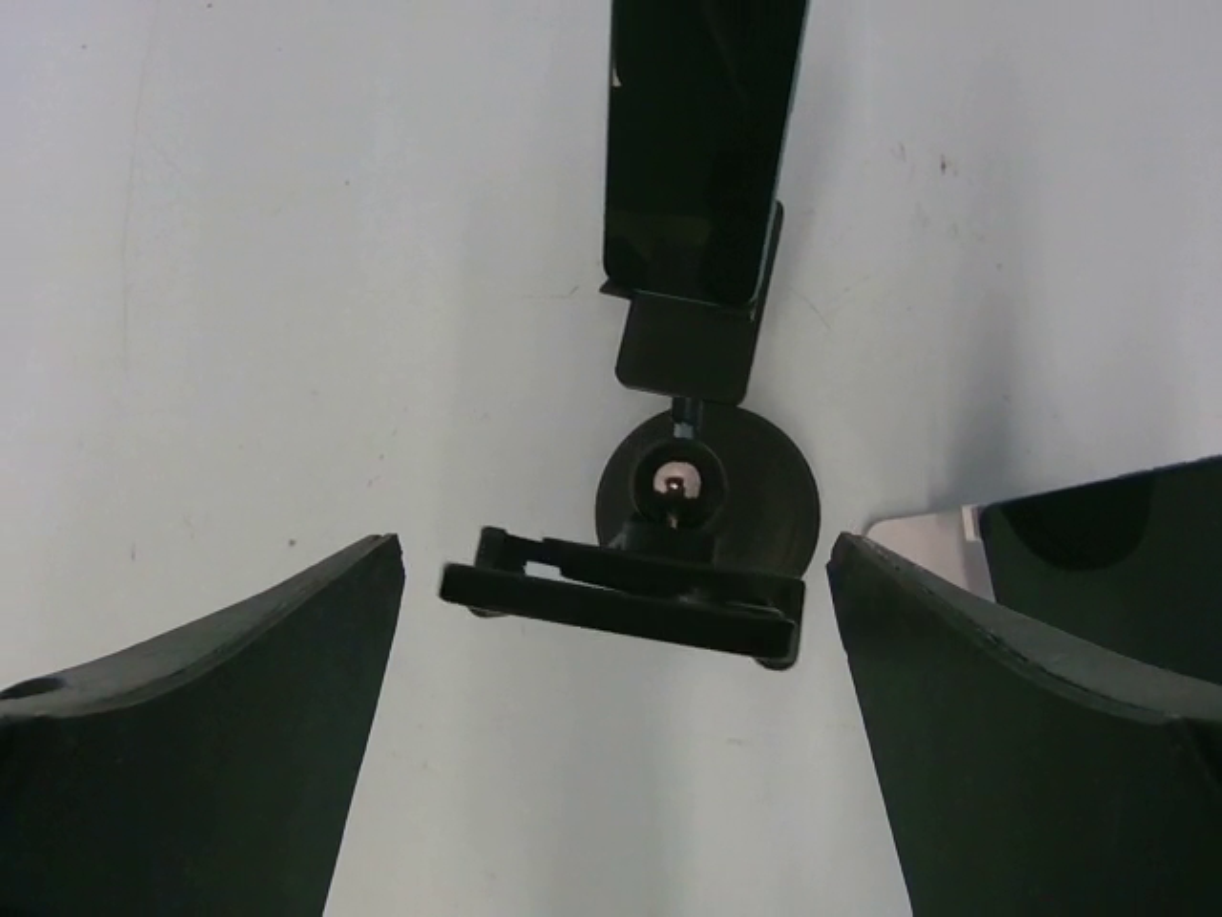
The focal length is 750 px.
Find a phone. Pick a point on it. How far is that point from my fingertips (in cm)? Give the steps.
Where the fingertips would meet: at (613, 548), depth ~ 14.9 cm
Phone: at (701, 67), depth ~ 27.6 cm
Ahead = object depth - fingertip depth = 27.6 - 14.9 = 12.7 cm
Right of the fingertips ~ 3.2 cm
Down from the fingertips ~ -16.4 cm
Straight-line distance = sqrt(ahead**2 + right**2 + down**2) = sqrt(12.7**2 + 3.2**2 + (-16.4)**2) = 21.0 cm
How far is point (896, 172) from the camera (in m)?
0.396
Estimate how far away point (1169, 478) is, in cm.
22.3
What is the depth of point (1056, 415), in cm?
36.4
